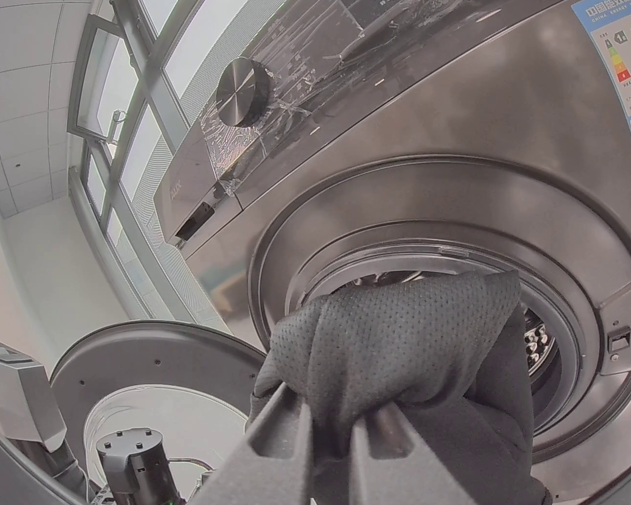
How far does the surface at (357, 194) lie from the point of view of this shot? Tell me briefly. Roughly 192 mm from the viewpoint.
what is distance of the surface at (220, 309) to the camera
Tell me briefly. Roughly 401 mm.
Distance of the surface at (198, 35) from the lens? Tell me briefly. Maybe 1015 mm.
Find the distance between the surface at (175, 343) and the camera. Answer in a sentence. The depth is 300 mm.
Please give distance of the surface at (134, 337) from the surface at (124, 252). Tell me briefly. Approximately 3357 mm.
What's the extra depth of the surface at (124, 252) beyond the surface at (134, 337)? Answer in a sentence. My estimate is 2525 mm.
